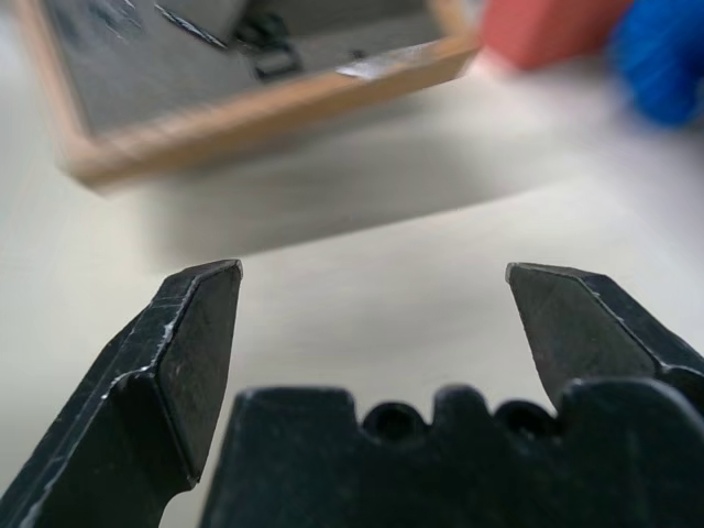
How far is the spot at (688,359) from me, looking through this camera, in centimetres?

6.1 cm.

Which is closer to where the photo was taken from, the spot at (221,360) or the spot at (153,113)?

The spot at (221,360).

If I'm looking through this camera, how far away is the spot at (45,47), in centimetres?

15.5 cm.

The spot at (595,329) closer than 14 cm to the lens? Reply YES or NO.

YES.

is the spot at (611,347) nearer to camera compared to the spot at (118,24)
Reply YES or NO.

YES.

